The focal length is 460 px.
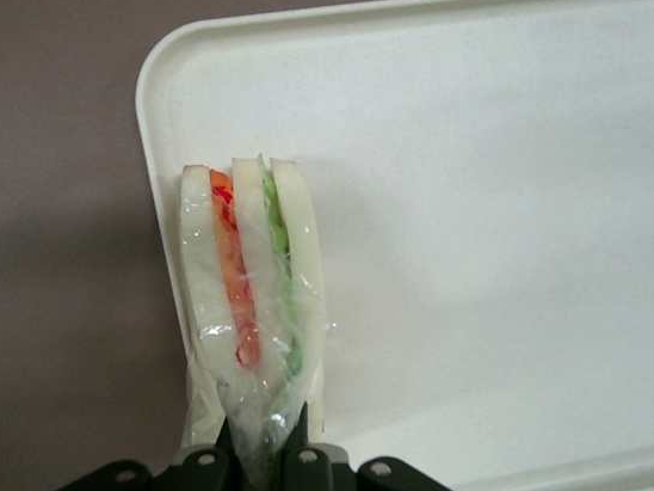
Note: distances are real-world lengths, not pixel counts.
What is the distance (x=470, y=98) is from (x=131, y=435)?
23.6 centimetres

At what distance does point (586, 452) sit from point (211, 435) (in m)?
0.218

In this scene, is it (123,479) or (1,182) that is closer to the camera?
(123,479)

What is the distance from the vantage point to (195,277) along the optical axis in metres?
0.155

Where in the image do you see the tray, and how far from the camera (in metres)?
(506, 186), 0.229 metres

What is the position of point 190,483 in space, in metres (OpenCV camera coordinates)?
(-0.031, 0.053, 0.104)

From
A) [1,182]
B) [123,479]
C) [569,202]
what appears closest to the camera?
[123,479]

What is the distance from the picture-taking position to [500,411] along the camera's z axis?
0.249 m

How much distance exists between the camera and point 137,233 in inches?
8.54

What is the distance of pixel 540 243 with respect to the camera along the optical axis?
0.774ft

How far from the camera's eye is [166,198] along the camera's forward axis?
0.212 metres

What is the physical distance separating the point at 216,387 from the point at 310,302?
4.1cm

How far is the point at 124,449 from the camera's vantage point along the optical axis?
23.4 centimetres

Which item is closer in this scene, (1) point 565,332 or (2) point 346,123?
(2) point 346,123

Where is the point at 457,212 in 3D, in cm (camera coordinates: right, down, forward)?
(6.5, -1.7, 22.9)

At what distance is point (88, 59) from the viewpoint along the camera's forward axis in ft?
0.664

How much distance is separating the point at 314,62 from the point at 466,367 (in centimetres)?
17.0

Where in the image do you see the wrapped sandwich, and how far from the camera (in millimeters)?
(252,294), 150 millimeters

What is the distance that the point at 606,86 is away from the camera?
0.742 feet
